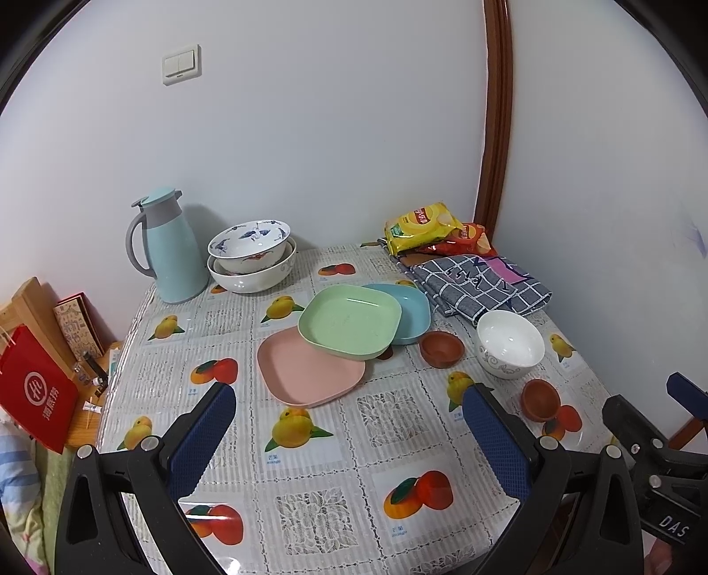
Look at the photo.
[request] what is distance between the point at column 271, row 126 and the point at column 242, row 335
In centimeters, please.
[reply] 45.3 cm.
[request] Find the depth of the point at column 433, row 123. In centimeters, please.
[reply] 56.7 cm.
[request] Quick one: depth of the point at column 136, row 251, in centimeters?
[reply] 54.1 cm.
